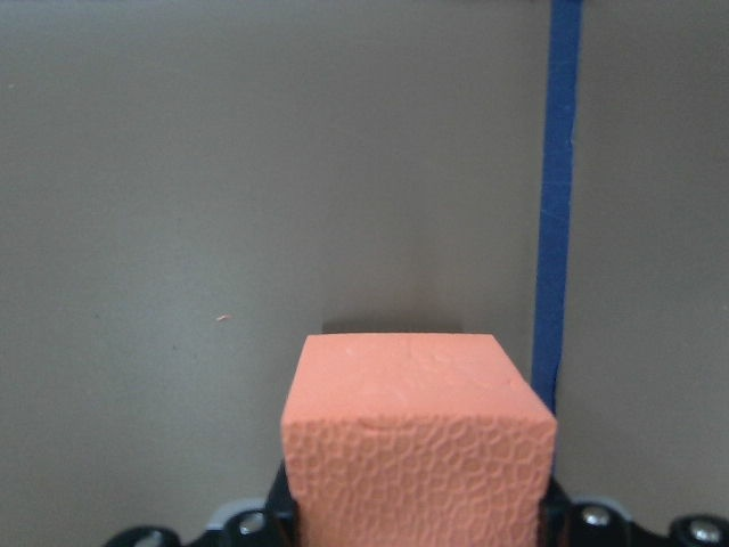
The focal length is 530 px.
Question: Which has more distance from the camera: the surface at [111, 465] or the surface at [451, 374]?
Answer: surface at [111, 465]

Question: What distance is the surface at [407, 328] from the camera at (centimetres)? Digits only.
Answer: 18.1

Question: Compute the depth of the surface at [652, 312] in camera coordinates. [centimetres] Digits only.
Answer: 17.8

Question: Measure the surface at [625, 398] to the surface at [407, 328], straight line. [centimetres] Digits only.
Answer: 7.9

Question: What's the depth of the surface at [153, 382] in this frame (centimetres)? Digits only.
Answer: 18.5

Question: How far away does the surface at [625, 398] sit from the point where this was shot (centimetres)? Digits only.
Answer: 18.2

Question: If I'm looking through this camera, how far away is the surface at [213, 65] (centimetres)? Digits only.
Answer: 17.3

